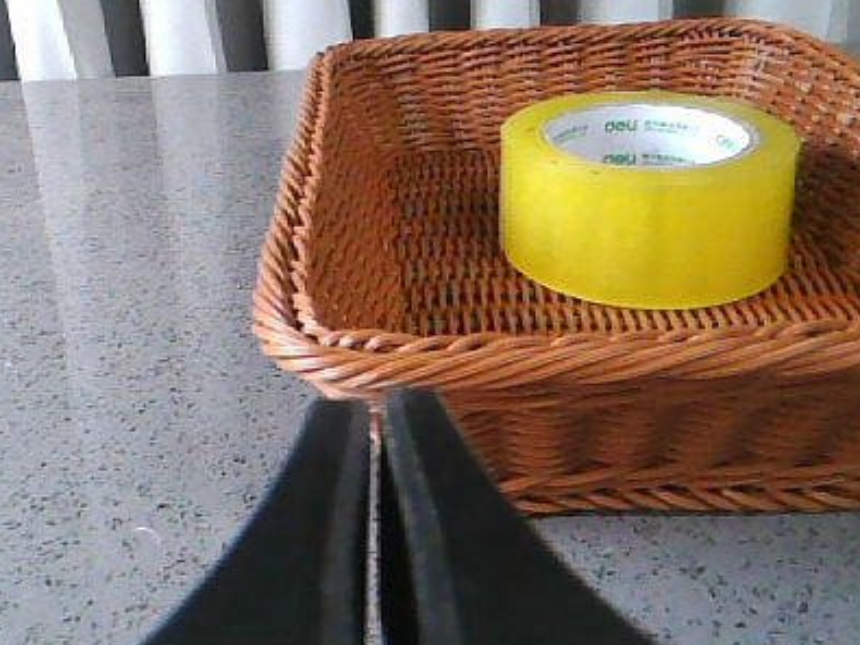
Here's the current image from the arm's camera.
- The tape at (x=649, y=197) to the basket at (x=612, y=351), how far? Use cm.
- 13.0 centimeters.
- Now determine: the basket or the tape, which is farther from the camera?
- The tape.
- is the tape thinner than 6 centimeters across
Write 1 for yes and 0 for no.
- 0
